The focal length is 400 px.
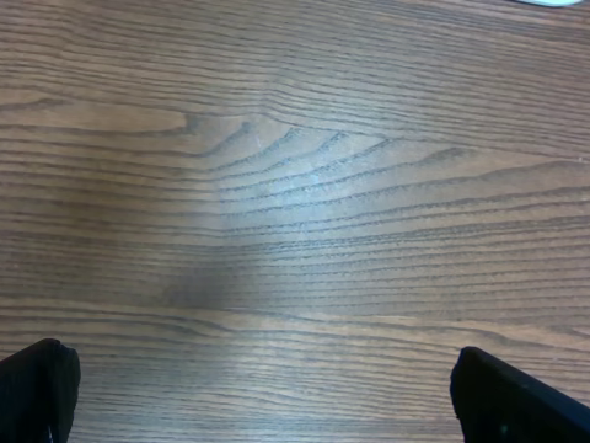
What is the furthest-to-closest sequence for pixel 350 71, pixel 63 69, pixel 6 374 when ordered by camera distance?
pixel 350 71 > pixel 63 69 > pixel 6 374

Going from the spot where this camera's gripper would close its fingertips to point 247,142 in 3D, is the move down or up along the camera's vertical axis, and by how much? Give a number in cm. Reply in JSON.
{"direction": "up", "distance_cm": 8.4}

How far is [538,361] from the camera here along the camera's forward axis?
0.997 ft

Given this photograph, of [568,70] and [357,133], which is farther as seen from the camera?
[568,70]

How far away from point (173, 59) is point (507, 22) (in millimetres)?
229

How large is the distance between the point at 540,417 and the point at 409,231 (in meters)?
0.213

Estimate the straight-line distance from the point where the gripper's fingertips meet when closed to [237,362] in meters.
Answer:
0.177

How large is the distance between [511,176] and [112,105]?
27.3cm

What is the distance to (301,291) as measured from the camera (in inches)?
10.45

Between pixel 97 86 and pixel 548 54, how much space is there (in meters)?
0.306

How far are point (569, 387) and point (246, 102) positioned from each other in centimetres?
31.1

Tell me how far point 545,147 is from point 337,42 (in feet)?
0.544

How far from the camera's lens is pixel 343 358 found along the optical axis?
10.78 inches

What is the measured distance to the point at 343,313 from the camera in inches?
10.71

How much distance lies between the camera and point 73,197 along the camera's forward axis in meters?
0.234

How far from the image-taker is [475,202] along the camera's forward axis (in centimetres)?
28.8

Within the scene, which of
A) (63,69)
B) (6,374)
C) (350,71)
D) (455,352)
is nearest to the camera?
(6,374)

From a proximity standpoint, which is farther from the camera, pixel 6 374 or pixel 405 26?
pixel 405 26

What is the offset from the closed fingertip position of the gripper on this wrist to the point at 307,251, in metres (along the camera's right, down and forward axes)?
(0.017, -0.014, 0.170)

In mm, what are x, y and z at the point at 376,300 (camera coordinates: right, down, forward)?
(55, 54, 276)

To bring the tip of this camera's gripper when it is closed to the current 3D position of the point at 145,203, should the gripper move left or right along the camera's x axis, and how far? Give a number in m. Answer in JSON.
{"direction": "left", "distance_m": 0.084}

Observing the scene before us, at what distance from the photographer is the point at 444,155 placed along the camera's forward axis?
282 mm

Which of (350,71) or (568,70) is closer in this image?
(350,71)

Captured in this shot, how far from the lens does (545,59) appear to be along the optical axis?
0.294 meters

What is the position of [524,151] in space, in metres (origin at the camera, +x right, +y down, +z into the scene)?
(0.160, -0.049, 0.294)

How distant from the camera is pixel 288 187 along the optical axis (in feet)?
0.855

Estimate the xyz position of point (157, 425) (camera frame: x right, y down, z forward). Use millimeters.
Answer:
(-89, 132, 251)
